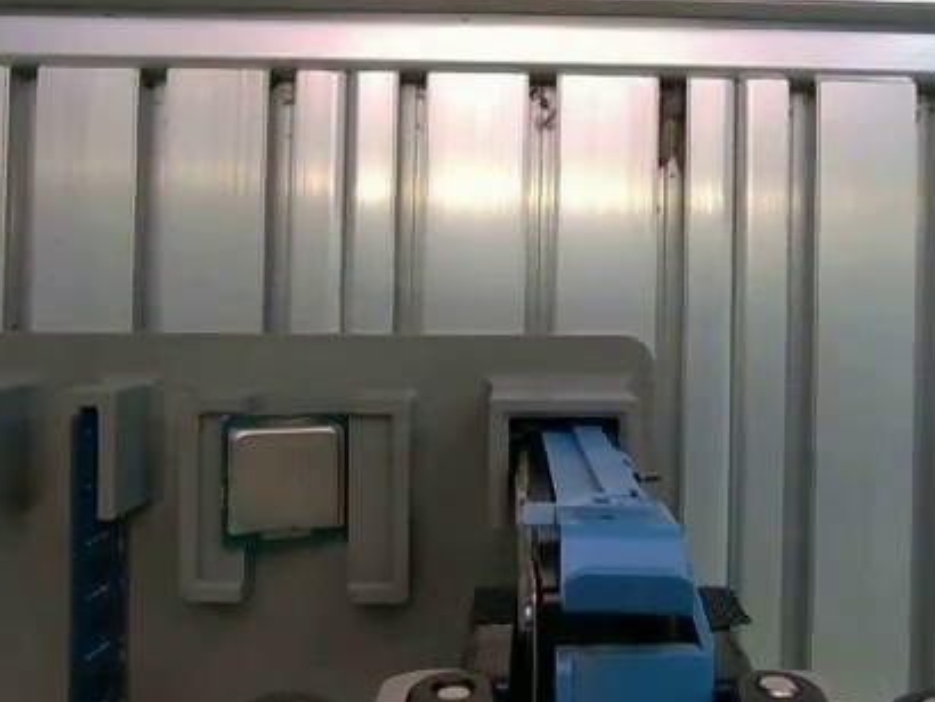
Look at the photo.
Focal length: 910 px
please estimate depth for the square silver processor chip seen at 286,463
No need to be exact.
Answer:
approximately 26 cm
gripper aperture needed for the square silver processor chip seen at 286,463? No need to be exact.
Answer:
approximately 3 cm
